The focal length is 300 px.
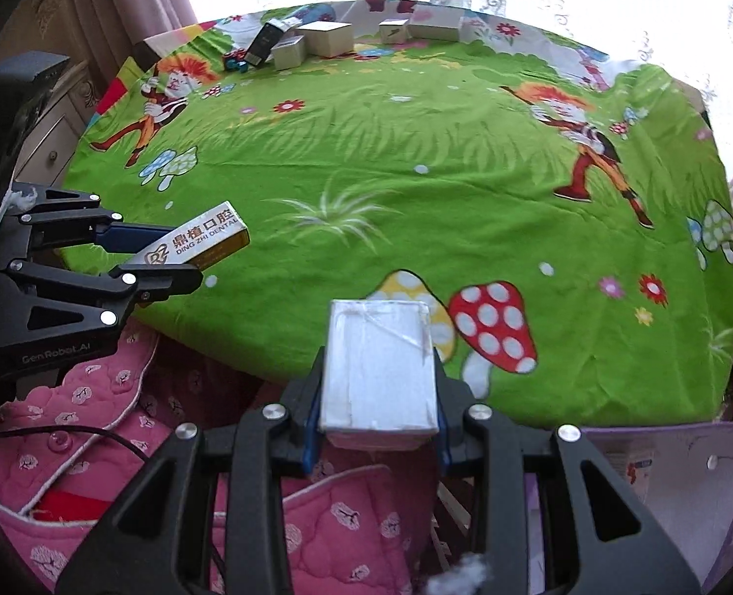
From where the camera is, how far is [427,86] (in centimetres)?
28.5

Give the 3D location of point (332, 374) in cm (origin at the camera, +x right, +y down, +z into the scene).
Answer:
(-1.0, 2.2, 8.5)

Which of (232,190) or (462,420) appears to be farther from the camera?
(232,190)

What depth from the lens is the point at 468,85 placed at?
286 millimetres

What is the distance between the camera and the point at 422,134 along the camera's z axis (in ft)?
0.781

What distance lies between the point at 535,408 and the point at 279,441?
13.1 centimetres

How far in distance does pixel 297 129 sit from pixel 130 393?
0.921 ft

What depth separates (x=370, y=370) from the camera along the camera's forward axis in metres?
0.085

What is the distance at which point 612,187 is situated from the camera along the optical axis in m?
0.198

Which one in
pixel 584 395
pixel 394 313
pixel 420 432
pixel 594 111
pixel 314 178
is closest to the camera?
pixel 420 432

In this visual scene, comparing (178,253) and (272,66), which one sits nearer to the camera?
(178,253)

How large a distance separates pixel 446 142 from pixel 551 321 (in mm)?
174

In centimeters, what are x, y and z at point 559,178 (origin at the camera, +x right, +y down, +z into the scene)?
(16.5, -9.9, 20.5)

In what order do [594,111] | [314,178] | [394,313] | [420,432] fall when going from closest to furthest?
[420,432], [394,313], [314,178], [594,111]

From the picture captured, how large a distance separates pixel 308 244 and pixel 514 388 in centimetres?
15.3

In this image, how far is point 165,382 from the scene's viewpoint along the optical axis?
21.8 centimetres

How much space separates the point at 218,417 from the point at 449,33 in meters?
0.613

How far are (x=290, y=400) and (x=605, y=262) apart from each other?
21.8 centimetres

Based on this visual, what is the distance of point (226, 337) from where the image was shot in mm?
174

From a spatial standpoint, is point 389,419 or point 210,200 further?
point 210,200

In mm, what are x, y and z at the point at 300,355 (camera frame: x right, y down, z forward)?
(-37, 33, 165)

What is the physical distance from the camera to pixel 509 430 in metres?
0.068

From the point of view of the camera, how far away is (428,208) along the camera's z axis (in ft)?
0.655
